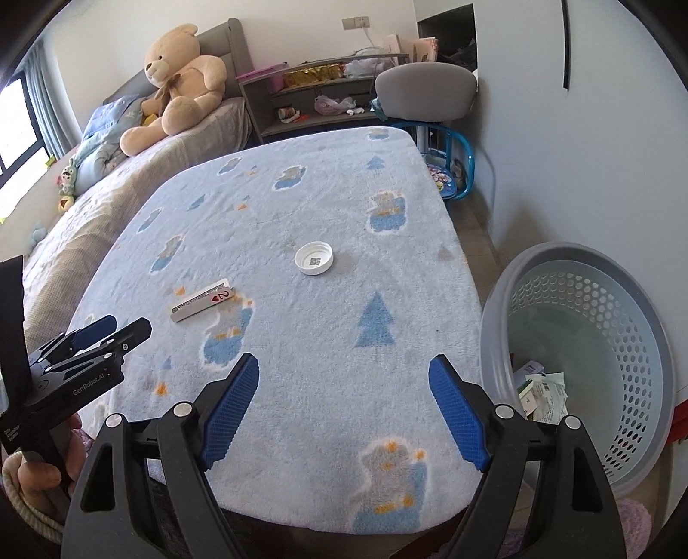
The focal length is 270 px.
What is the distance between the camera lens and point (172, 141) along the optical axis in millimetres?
802

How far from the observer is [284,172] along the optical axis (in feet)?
1.446

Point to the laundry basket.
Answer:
(602,370)

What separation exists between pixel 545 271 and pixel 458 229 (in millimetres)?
746

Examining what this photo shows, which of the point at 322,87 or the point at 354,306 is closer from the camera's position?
the point at 354,306

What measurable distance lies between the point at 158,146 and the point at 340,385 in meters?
1.241

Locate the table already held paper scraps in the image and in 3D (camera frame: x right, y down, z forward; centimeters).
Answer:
(544,396), at (28.1, 15.2, 26.9)

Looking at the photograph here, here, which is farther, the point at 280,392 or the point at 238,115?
the point at 238,115

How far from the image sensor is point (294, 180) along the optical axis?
0.411m

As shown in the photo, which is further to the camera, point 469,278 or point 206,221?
point 206,221

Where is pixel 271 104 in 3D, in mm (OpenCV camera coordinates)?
(-424, -1056, 1213)

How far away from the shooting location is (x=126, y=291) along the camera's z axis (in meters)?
0.319

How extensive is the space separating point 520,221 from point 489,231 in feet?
0.813

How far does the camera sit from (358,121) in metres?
1.078

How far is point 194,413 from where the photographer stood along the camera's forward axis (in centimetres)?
6.8

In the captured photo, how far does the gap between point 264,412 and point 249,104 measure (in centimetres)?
132.8

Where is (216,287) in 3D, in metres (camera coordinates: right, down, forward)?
(-0.140, -0.001, 0.265)

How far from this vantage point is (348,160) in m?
0.429

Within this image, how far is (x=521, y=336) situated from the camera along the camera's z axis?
1.023 ft
